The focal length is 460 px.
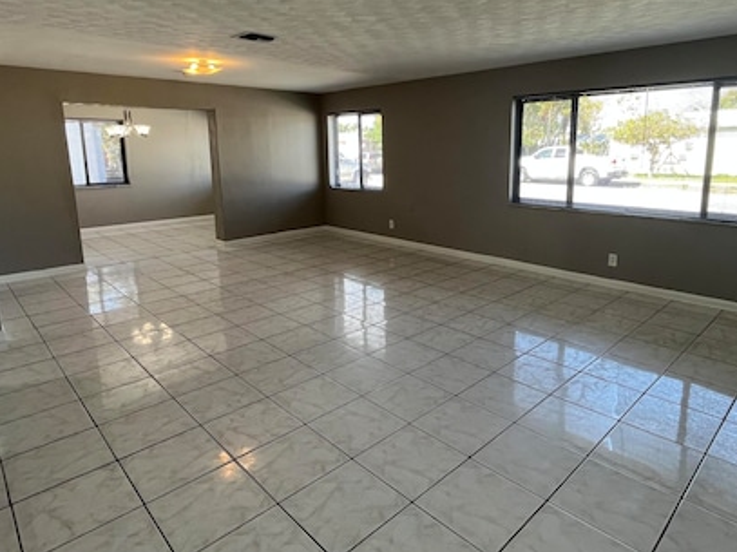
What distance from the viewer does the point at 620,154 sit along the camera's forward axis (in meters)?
4.26

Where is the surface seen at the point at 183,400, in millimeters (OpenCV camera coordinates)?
(-1084, 721, 2912)

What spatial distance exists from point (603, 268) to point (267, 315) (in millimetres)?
3394

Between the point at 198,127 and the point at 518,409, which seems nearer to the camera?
the point at 518,409

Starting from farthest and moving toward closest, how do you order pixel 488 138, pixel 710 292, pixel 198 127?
pixel 198 127 > pixel 488 138 > pixel 710 292

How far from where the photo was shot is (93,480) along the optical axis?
7.49ft

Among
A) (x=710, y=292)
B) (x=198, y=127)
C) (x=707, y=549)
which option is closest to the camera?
(x=707, y=549)

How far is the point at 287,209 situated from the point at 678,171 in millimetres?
5537

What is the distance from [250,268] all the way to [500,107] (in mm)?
3636

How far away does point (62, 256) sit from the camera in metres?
5.73

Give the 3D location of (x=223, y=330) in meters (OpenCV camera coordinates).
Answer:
(-1.18, 0.42, 3.97)

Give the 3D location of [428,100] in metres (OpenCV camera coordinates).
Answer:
(0.82, -2.36, 5.81)

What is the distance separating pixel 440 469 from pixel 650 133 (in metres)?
3.69

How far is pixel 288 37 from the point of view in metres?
3.61

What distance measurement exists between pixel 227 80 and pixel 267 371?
15.1 feet

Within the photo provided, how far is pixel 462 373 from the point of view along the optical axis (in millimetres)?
3056

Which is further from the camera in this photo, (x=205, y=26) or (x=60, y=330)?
(x=60, y=330)

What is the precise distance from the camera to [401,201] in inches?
259

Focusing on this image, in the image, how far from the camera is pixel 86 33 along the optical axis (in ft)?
11.8

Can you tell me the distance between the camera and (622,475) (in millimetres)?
2112

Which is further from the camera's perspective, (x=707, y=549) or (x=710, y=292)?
(x=710, y=292)

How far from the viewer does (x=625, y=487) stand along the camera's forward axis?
2.04 m

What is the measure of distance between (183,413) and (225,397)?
0.80 feet
